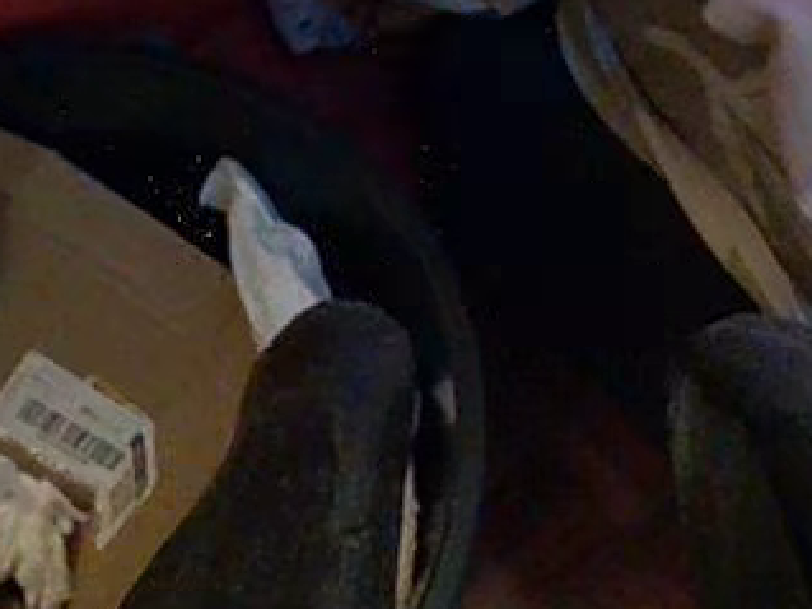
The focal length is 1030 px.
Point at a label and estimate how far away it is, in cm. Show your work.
Position in the image: (85, 434)
Edge pixels: (15, 373), (143, 501)
Span in pixels = sqrt((143 - 15)^2 + (501 - 373)^2) = 181 px
Real span ≈ 7.3 cm
Depth = focal length * real span / span in pixels = 1030 * 7.3 / 181 = 41.5 cm
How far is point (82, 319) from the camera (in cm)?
39.7
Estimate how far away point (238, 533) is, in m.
0.066
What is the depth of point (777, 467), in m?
0.072
